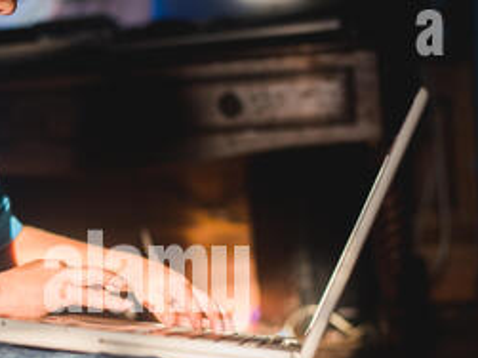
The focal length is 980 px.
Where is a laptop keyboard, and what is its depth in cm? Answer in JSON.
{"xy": [229, 338], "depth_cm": 69.1}
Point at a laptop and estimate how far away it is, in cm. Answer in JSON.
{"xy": [219, 343], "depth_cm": 66.0}
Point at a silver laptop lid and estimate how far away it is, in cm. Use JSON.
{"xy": [358, 237], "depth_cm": 70.9}
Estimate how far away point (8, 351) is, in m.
0.717
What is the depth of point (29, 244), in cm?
93.2
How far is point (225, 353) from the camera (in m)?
0.655
